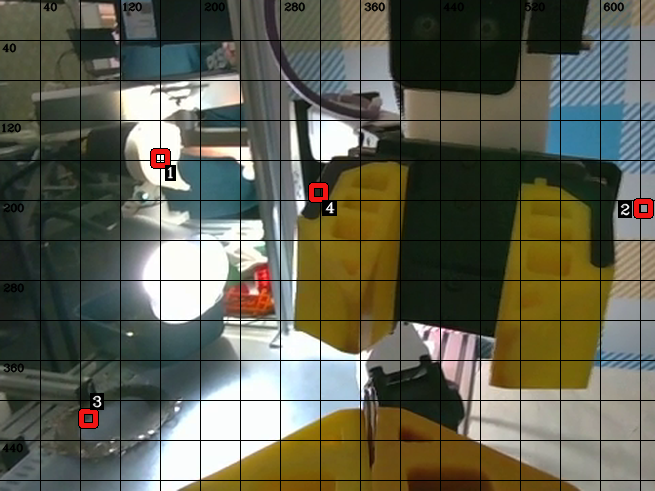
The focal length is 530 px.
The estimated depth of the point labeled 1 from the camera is 107.8 centimeters.
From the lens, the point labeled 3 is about 70.6 centimeters away.
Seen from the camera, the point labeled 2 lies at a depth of 64.9 centimeters.
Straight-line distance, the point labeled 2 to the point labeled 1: 85.9 centimeters.
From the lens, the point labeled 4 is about 16.1 centimeters away.
